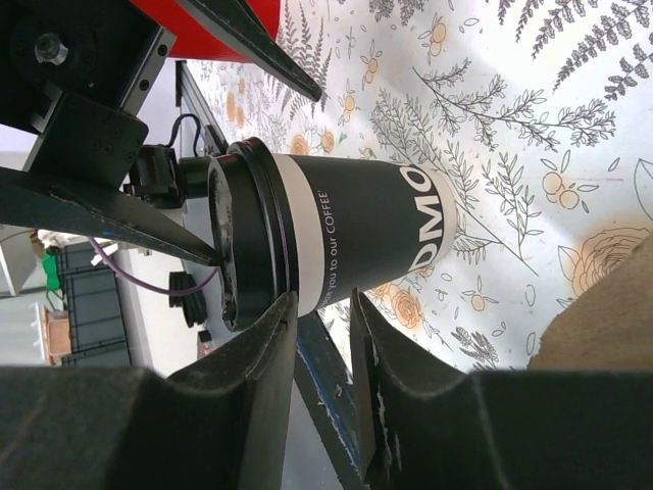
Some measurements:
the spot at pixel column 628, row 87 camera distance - 146 mm
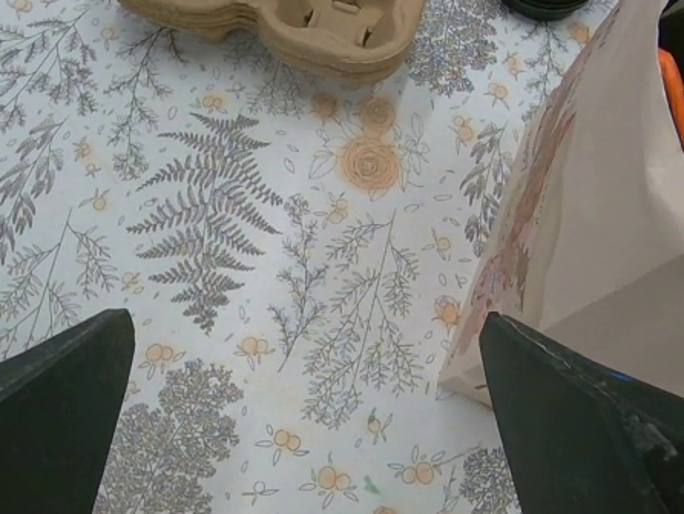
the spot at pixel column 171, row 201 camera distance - 404 mm
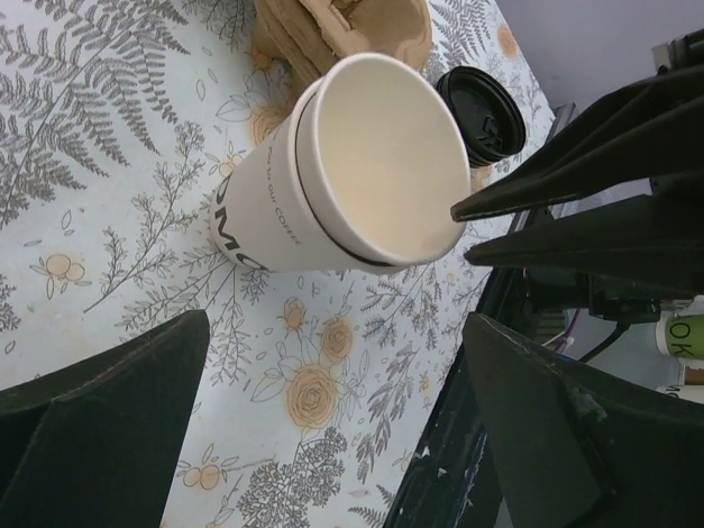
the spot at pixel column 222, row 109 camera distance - 269 mm
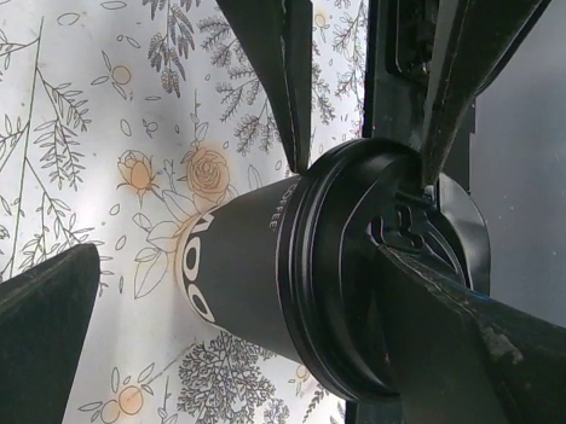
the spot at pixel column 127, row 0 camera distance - 224 mm
